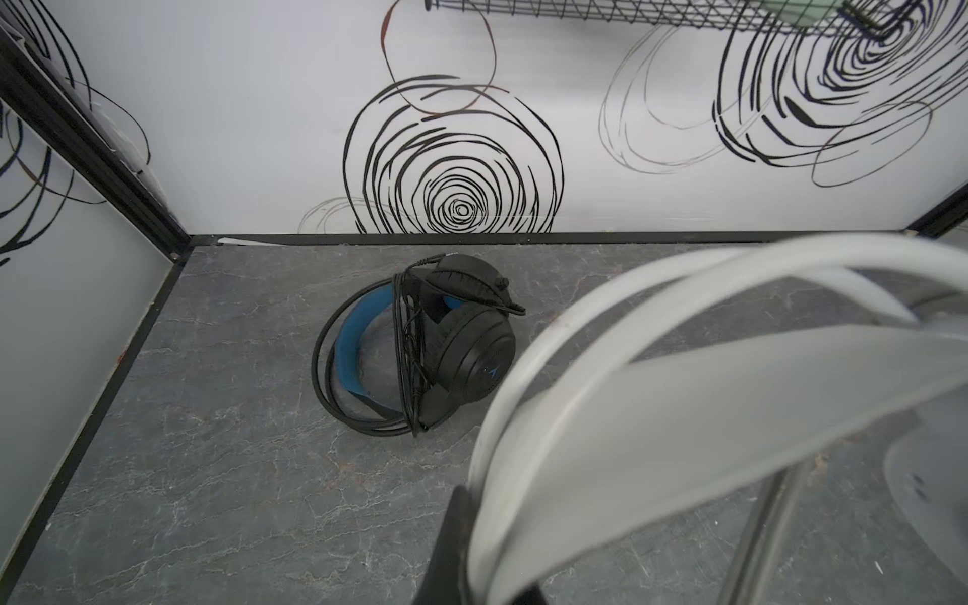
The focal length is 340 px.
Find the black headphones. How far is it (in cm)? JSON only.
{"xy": [462, 328], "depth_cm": 31.5}
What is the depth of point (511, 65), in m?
0.374
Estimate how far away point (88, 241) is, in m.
0.409
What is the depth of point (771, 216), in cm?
53.8
